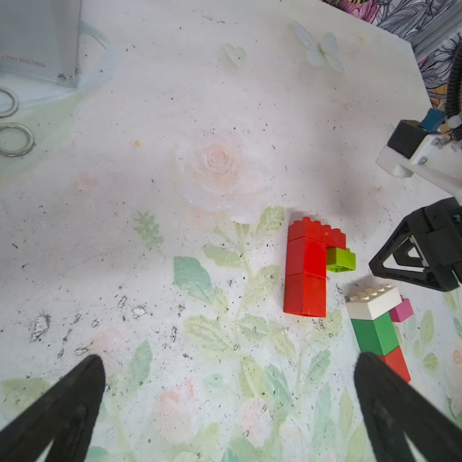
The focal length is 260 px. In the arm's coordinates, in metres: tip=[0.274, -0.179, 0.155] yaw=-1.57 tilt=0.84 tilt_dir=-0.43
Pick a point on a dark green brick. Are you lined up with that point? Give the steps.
Dark green brick: at (376, 332)
Where the gripper would land if lowered vertically: (159, 330)
Offset right in the picture: about 0.244 m
Offset up in the picture: about -0.011 m
Picture right, in the arm's axes = (cos(yaw), sin(yaw)) = (cos(-1.57), sin(-1.57)) = (0.001, -1.000)
Picture up, in the arm's axes = (-sin(yaw), cos(yaw)) = (1.000, 0.001)
Move = offset right * picture right + offset up * picture up = 0.244 * (0.001, -1.000) + (-0.011) * (1.000, 0.001) = (-0.011, -0.244) m
Goal = tip + move = (0.274, -0.179) + (-0.011, -0.244) = (0.263, -0.423) m
Length of the move = sqrt((-0.011)^2 + (-0.244)^2) = 0.244 m
Lined up (within 0.02 m)? 0.244 >= 0.02, so no
